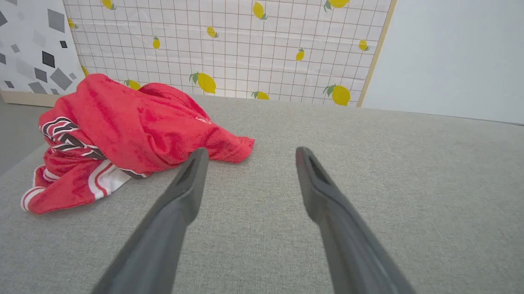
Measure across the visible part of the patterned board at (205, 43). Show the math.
Physical size ≈ 124.2 cm
Edge pixels: (76, 43), (377, 43)
Apparent size = 377 - 76 = 301 px
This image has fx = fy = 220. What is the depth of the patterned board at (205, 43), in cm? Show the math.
Depth = focal length × physical size / apparent size = 220 × 124.2 / 301 = 90.8 cm
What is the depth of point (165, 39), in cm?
90.4
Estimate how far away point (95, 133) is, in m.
0.22
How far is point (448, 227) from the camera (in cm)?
22.0
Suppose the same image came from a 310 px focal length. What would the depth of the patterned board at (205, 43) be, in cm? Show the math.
Depth = focal length × physical size / apparent size = 310 × 124.2 / 301 = 127.9 cm
